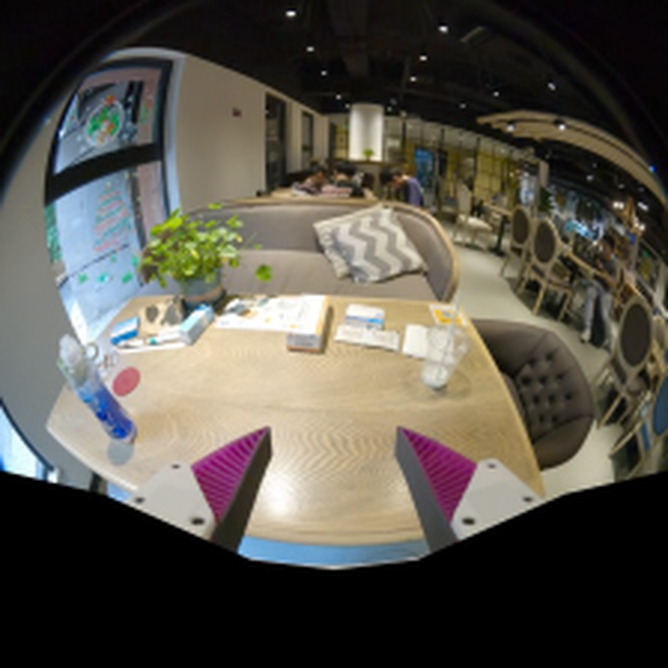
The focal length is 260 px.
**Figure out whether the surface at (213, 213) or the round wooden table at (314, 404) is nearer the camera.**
the round wooden table at (314, 404)

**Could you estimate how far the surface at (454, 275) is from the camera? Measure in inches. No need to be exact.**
about 44 inches

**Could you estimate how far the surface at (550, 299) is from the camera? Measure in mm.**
about 2429 millimeters

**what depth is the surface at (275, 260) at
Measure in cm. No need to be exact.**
about 146 centimeters

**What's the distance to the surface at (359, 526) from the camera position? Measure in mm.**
about 288 millimeters

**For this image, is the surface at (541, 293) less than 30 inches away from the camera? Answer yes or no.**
no

